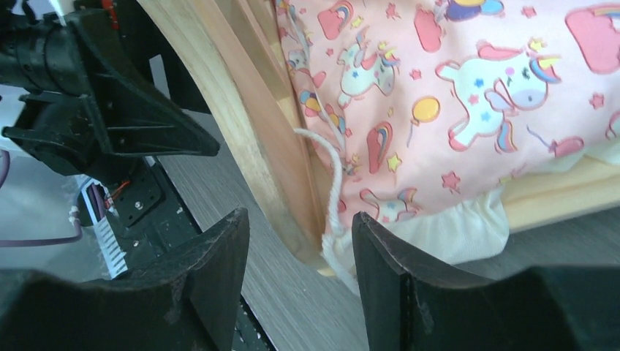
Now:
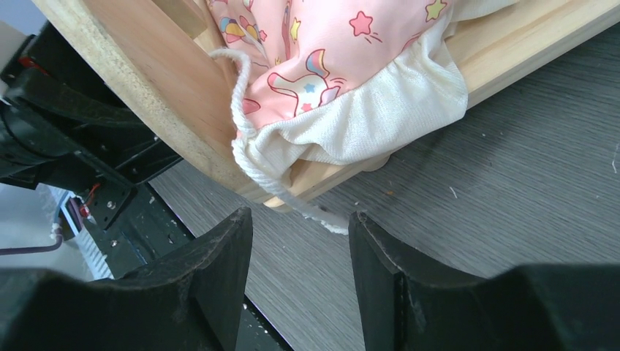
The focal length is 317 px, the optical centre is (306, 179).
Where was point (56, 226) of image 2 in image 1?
[75, 209]
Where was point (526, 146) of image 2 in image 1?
[532, 257]
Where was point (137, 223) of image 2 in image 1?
[161, 229]
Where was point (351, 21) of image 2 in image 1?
[443, 177]
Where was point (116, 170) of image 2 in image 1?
moved
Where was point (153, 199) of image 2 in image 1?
[181, 210]
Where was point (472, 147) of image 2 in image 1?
hidden
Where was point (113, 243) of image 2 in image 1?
[135, 243]
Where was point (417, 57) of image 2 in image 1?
[479, 203]
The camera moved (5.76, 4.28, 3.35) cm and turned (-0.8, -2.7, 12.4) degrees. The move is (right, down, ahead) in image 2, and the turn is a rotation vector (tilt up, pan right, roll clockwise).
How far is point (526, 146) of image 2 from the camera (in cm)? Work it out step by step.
In image 1: (532, 257)
Lens distortion: small
Corrected for the turn = (532, 257) rotated by (0.8, 2.7, -12.4) degrees = (566, 201)
Shift in y = 201 - 146 = 55 px
Pixels from centre = 201 - 179 = 22 px
Depth = (focal length · move down - pixels from centre · move ahead) / shift = (317 · 4.28 - 22 · 3.35) / 55 = (1356.76 - 73.7) / 55 = 1283.06 / 55 = 23.3 cm
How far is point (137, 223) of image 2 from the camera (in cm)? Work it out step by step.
In image 1: (161, 229)
Lens distortion: small
Corrected for the turn = (161, 229) rotated by (0.8, 2.7, -12.4) degrees = (192, 251)
Shift in x = 192 - 137 = 55 px
Pixels from centre = 192 - 306 = -114 px
Depth = (focal length · move right - pixels from centre · move ahead) / shift = (317 · 5.76 - (-114) · 3.35) / 55 = (1825.92 - (-381.9)) / 55 = 2207.82 / 55 = 40.1 cm
